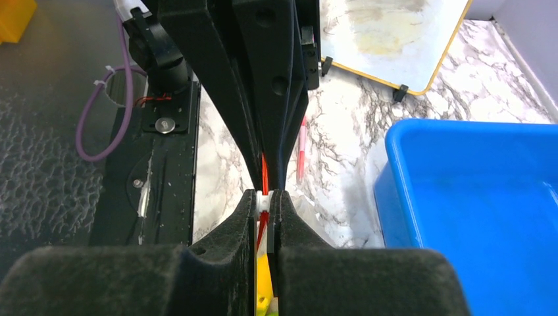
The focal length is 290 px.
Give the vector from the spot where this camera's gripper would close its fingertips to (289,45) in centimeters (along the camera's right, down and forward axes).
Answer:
(1.0, -6.5, -3.3)

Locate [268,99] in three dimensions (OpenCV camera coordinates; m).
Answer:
(-0.006, -0.029, 0.136)

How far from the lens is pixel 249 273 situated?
70 mm

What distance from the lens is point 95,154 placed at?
0.413 meters

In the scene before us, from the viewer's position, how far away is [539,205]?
471 millimetres

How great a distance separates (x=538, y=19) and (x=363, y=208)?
0.637 m

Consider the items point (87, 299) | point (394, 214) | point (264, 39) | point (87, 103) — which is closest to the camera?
point (87, 299)

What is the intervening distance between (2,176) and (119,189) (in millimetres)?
156

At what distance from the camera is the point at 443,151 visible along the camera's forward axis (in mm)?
402

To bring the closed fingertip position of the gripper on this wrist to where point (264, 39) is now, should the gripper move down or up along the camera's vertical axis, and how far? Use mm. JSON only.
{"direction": "up", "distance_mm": 67}

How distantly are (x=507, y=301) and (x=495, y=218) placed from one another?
12.0 centimetres

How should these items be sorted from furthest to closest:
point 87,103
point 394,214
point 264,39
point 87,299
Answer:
point 87,103 > point 394,214 > point 264,39 > point 87,299

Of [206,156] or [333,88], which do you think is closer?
[206,156]

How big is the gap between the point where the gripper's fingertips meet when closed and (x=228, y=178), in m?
0.287

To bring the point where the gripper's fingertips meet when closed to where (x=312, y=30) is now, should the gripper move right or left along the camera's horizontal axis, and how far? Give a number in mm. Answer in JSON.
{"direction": "right", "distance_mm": 23}

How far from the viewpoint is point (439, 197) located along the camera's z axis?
1.489 feet

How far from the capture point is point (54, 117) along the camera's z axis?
1.425ft

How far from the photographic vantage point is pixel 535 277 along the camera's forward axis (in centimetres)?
41.2

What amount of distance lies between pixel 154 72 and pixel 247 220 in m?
0.406

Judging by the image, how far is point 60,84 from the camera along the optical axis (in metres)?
0.463

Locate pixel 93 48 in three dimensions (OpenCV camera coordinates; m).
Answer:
(-0.337, -0.201, 0.507)

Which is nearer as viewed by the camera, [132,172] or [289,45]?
[289,45]

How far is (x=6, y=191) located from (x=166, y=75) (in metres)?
0.263

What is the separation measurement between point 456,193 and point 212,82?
46.9cm

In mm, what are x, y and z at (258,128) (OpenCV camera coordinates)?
(-12, -17, 148)

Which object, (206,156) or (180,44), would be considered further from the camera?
(206,156)

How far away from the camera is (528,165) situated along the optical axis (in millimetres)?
455
